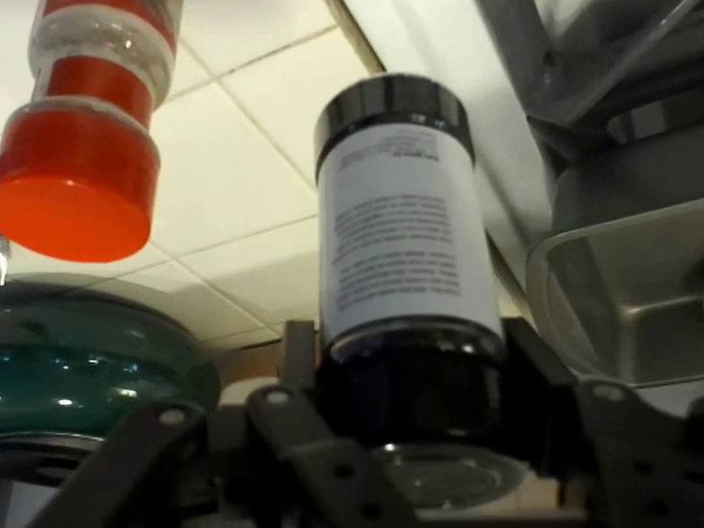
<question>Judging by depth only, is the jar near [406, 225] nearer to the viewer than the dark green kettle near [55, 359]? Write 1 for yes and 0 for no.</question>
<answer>1</answer>
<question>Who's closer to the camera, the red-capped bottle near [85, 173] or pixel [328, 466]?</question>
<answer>Pixel [328, 466].</answer>
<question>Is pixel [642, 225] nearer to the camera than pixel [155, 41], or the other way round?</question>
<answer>Pixel [155, 41].</answer>
